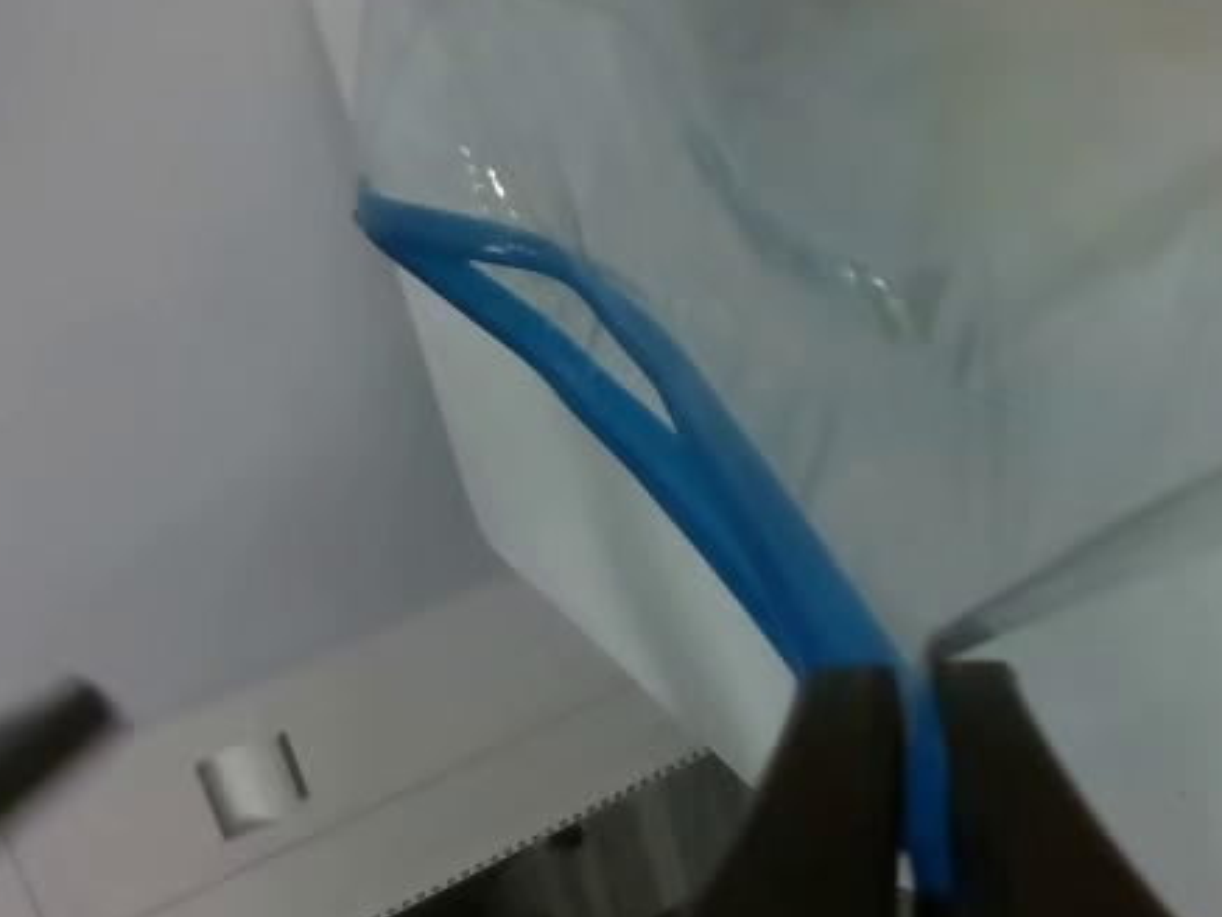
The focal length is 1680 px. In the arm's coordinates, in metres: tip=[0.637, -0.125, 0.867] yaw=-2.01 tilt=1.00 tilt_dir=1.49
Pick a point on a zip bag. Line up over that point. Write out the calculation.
Zip bag: pixel (879, 149)
Spot straight below the gripper: right of the picture
Error right in the picture ≈ -0.159 m
Error up in the picture ≈ -0.071 m
Picture right, in the arm's axes = (cos(yaw), sin(yaw)) = (cos(-2.01), sin(-2.01)) = (-0.425, -0.905)
Picture up, in the arm's axes = (-sin(yaw), cos(yaw)) = (0.905, -0.425)
Move = error right × picture right + error up × picture up = -0.159 × (-0.425, -0.905) + (-0.071) × (0.905, -0.425) = (0.003, 0.174) m
Goal = tip + move = (0.637, -0.125) + (0.003, 0.174) = (0.640, 0.049) m
Length of the move = √(0.003² + 0.174²) = 0.174 m
Lined up before the move (within 0.02 m)? 0.174 ≥ 0.02, so no
